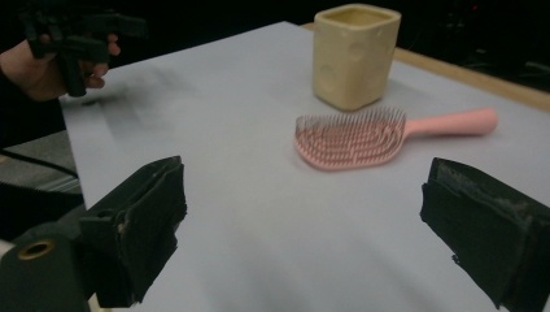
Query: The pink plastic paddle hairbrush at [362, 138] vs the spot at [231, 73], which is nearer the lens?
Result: The pink plastic paddle hairbrush at [362, 138]
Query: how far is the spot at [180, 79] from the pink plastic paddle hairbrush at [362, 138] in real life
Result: Around 32.4 centimeters
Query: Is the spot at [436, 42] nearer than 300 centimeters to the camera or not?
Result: Yes
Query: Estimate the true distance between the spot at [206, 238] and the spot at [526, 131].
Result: Around 37.0 centimeters
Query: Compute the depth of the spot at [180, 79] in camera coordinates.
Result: Around 47.9 centimeters
